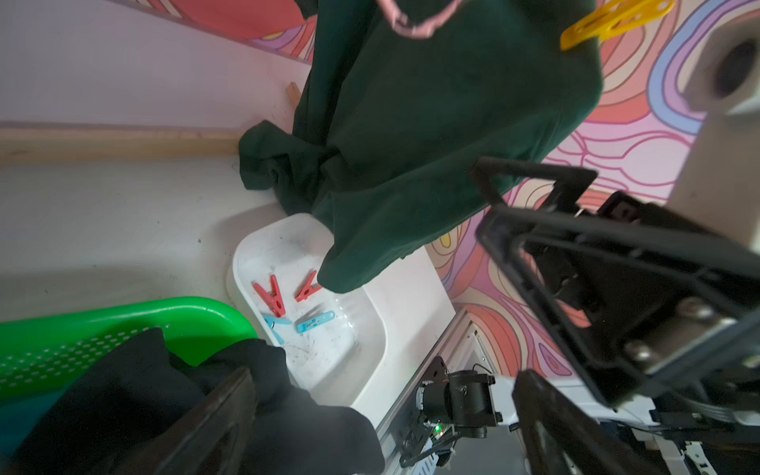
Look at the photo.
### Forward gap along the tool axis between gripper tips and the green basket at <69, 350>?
About 6.9 cm

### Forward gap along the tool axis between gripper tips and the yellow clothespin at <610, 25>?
About 15.7 cm

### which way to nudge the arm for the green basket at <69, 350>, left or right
Left

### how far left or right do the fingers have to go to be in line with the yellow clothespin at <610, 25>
15.5 cm right

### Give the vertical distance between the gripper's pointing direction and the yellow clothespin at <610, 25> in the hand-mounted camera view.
12.5 cm up

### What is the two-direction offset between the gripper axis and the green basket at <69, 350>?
21.9 cm left, 6.4 cm down

